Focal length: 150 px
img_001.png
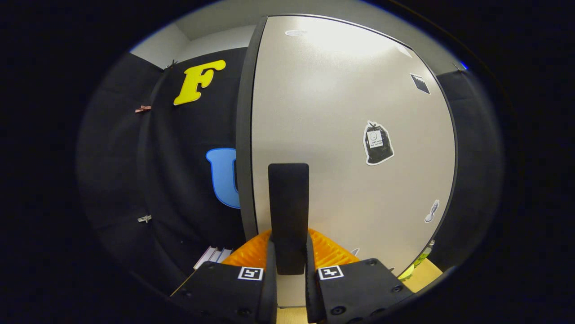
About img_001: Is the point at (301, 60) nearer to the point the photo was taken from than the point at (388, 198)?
Yes.
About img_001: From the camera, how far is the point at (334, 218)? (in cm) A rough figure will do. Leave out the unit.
16
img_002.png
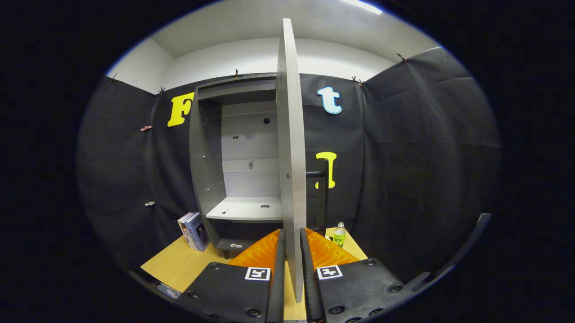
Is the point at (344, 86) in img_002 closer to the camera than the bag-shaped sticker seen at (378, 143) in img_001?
No.
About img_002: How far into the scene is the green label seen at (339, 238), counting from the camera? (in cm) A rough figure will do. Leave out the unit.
63
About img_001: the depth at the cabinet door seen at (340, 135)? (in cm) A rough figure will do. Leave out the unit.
15
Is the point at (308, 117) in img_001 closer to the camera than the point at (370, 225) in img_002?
Yes.
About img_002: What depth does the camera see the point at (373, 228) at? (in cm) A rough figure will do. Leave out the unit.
97
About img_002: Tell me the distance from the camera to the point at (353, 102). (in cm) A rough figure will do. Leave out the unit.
104
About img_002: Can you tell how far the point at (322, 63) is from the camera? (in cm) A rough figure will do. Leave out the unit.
99
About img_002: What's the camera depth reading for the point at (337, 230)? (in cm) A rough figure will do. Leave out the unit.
64
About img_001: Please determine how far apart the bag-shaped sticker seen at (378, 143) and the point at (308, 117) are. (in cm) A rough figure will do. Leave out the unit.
9
